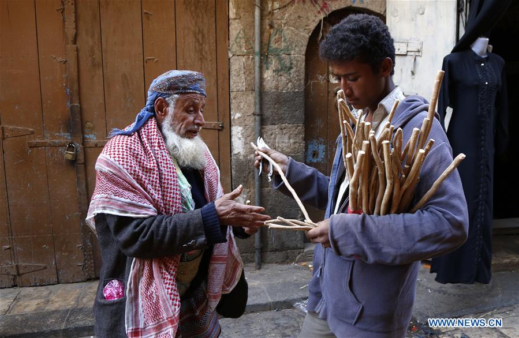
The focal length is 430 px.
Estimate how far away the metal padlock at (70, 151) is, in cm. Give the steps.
Opposite edges: (71, 142), (70, 161)
Physical size ≈ 19.1 cm
Size in pixels = √((71 − 70)² + (161 − 142)²) = 19 px
Depth = focal length × physical size ÷ size in pixels = 430 × 19.1 ÷ 19 = 432.3 cm
